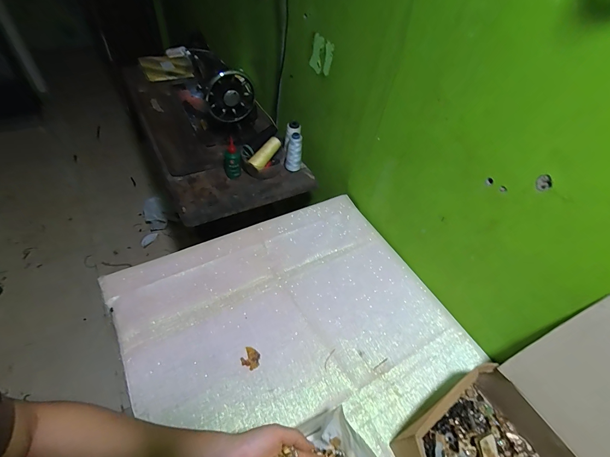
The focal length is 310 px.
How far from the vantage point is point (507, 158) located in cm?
46.5

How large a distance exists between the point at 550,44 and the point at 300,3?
0.560 meters

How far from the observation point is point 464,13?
1.447ft

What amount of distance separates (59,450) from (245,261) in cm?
43.5

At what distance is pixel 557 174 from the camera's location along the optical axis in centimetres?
41.4

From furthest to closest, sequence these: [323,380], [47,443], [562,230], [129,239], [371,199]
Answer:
1. [129,239]
2. [371,199]
3. [323,380]
4. [562,230]
5. [47,443]

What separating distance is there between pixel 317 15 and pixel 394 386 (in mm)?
824

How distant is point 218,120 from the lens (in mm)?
854

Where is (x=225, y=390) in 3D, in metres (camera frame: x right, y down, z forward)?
(-0.136, 0.276, 0.527)

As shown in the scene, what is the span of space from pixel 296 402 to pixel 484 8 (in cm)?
65.6

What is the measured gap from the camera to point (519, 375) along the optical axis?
0.469 metres

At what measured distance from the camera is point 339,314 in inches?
25.16

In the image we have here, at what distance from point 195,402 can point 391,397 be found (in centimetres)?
33.6

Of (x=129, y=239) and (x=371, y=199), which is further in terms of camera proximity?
(x=129, y=239)

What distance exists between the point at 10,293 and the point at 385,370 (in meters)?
1.564

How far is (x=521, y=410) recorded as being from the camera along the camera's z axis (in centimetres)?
48.5

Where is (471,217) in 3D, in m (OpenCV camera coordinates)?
(0.294, -0.020, 0.545)

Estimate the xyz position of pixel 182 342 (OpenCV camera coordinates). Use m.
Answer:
(-0.226, 0.211, 0.570)

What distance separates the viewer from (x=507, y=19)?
1.329 feet

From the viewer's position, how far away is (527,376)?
46.3cm

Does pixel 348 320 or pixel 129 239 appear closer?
pixel 348 320

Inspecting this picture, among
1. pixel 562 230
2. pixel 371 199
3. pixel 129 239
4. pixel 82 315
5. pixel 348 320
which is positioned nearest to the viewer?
pixel 562 230

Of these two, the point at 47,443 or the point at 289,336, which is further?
the point at 289,336
